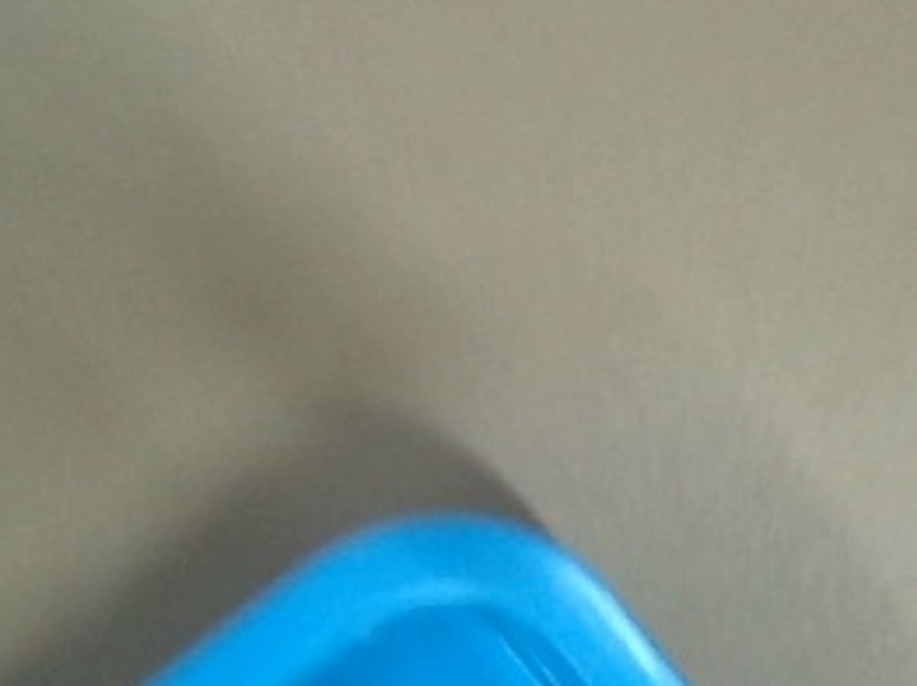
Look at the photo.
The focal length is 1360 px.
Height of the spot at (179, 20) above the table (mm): 0
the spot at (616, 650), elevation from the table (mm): 31
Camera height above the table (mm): 247
